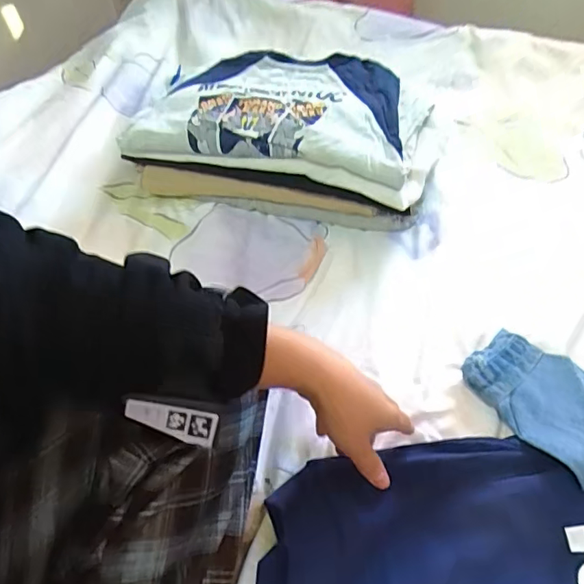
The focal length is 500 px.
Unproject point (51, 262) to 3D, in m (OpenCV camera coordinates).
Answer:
(-0.148, -0.018, 0.315)

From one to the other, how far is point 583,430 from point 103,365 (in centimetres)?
40.7

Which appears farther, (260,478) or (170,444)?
(260,478)

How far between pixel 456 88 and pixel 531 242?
0.365 m

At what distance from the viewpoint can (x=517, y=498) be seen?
43.3 cm

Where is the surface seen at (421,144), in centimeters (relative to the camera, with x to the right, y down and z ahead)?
(17.4, -19.9, 66.8)

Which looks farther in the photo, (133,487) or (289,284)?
(289,284)

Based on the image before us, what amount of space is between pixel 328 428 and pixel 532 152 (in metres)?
0.550

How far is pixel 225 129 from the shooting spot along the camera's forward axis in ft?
2.032

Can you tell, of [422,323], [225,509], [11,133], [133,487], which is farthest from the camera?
[11,133]

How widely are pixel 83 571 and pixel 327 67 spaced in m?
0.658

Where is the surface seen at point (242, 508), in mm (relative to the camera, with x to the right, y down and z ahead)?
(-41, 181, 427)

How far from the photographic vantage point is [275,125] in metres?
0.606

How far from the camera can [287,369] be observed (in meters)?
0.356

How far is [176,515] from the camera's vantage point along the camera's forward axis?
369 millimetres

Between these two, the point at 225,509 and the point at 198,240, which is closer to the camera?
the point at 225,509

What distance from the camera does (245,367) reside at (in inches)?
13.84

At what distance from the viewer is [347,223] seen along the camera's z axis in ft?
2.210

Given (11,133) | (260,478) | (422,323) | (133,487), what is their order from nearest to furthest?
(133,487) < (260,478) < (422,323) < (11,133)

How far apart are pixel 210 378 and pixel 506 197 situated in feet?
1.644

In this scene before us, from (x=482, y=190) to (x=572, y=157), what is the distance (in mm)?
170

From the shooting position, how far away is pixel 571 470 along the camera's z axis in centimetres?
42.8

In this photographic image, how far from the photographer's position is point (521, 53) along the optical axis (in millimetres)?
845
